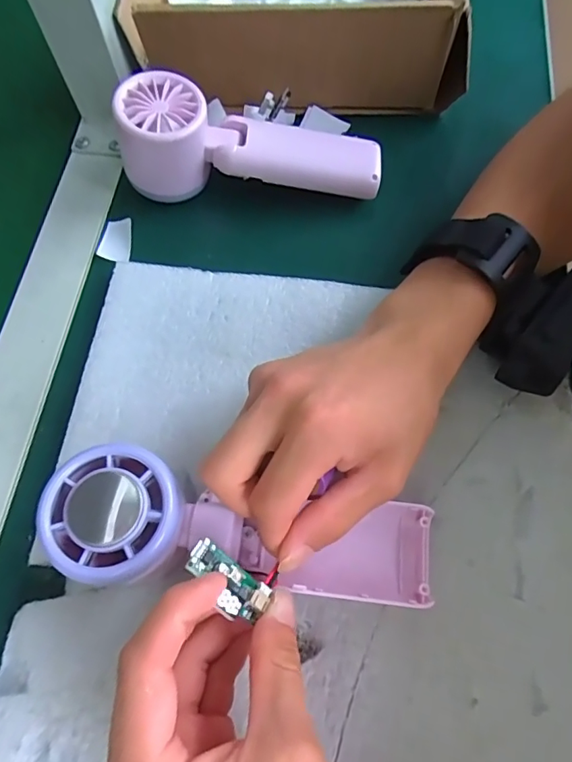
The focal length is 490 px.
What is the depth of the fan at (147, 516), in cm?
22.0
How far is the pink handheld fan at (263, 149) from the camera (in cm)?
31.0
